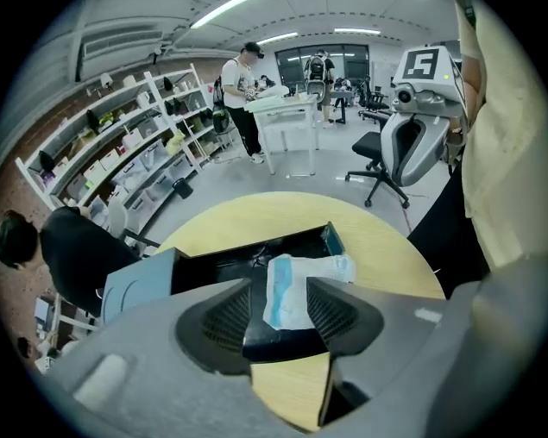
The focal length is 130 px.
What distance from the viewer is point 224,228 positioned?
24.9 centimetres

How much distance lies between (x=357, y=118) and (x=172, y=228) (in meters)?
4.809

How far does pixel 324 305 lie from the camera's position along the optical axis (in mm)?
72

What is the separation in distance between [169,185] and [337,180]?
2.351 m

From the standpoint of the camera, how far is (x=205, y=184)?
73.27 inches

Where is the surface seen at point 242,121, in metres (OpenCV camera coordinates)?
(-0.416, -1.295, 1.452)

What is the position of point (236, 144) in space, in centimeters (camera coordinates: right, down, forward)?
(-84.7, -169.2, 265.0)

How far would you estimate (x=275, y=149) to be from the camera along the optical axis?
6.664 feet

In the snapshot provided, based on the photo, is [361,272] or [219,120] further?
[219,120]

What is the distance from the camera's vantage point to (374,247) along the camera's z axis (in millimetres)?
166

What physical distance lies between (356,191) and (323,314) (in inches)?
54.75

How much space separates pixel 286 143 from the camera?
1.996 meters

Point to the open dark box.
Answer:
(213, 261)

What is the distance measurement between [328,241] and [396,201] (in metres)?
1.388

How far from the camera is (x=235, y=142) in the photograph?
274.7 centimetres

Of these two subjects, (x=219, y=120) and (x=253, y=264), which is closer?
(x=253, y=264)

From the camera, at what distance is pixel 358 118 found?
2.656 m
